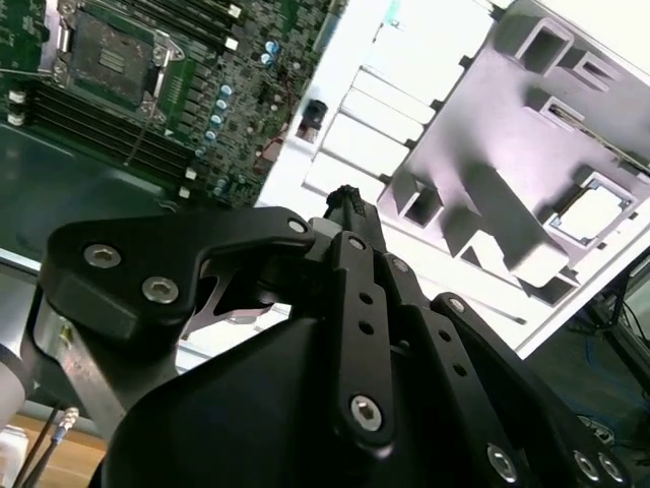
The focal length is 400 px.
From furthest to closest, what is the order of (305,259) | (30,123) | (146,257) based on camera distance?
(30,123)
(305,259)
(146,257)

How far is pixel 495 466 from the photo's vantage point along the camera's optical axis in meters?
0.064

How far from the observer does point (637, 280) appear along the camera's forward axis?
4.172 ft

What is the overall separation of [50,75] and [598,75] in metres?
0.435

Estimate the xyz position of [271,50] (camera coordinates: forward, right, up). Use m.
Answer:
(0.304, -0.039, 0.144)

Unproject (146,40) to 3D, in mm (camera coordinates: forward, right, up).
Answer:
(309, -137, 156)

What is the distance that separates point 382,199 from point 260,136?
12.9cm

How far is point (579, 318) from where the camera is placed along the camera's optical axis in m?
1.154

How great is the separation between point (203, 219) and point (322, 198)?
0.299 metres

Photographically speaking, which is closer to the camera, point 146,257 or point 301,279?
point 146,257

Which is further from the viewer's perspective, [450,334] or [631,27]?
[631,27]

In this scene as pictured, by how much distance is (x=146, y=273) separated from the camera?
0.253ft

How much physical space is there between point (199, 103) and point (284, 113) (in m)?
0.071

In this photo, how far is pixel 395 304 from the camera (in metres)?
0.110

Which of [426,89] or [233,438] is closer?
[233,438]

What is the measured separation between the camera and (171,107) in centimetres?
33.7

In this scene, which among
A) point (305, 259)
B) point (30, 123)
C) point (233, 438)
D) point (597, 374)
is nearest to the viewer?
point (233, 438)

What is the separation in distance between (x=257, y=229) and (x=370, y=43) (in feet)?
0.357

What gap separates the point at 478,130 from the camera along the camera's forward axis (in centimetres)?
35.0

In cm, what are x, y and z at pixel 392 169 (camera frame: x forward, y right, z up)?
(37.8, 6.4, 6.7)

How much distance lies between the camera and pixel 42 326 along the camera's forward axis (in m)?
0.079

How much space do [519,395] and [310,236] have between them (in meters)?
0.067

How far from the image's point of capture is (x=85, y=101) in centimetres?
33.5
